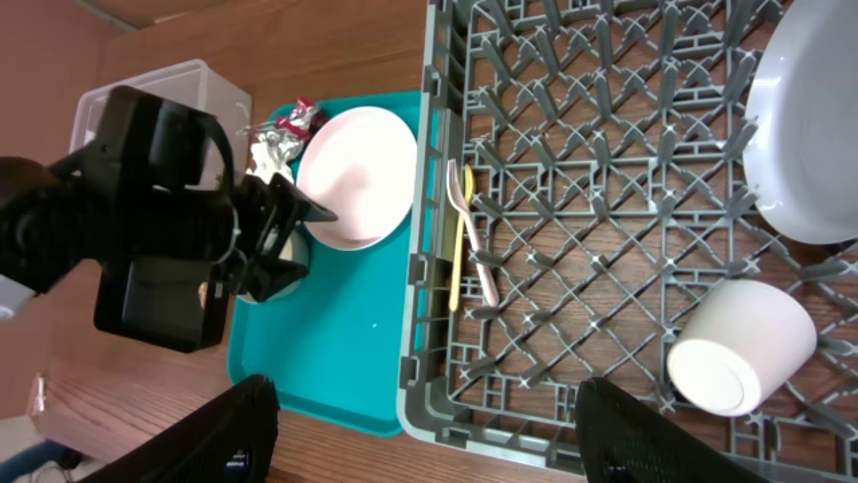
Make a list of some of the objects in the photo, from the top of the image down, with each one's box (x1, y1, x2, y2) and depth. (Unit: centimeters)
- white plate: [744, 0, 858, 244], 32.3 cm
- gray dish rack: [397, 0, 858, 482], 40.3 cm
- teal tray: [227, 91, 421, 436], 55.4 cm
- crumpled foil wrapper: [240, 98, 326, 174], 59.2 cm
- white plate: [296, 107, 417, 251], 57.0 cm
- white plastic utensil: [446, 160, 499, 307], 44.6 cm
- white cup: [668, 280, 816, 416], 28.2 cm

